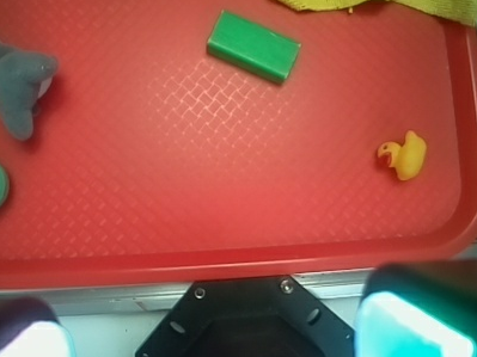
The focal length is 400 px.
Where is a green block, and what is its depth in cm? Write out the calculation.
Position in the image: (254, 45)
Endpoints: (213, 30), (293, 65)
Span in pixels = sqrt((293 - 213)**2 + (65 - 30)**2) = 87 px
Real span ~ 6.1 cm
Depth = focal length * real span / span in pixels = 400 * 6.1 / 87 = 28.0 cm
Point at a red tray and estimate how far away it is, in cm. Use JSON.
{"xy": [214, 260], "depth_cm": 26.6}
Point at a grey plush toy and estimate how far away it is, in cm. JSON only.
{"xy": [17, 81], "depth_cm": 23.4}
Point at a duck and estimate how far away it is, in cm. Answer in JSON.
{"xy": [403, 155], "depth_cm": 26.2}
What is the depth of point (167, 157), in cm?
28.0
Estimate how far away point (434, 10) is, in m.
0.29
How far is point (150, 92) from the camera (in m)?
0.28
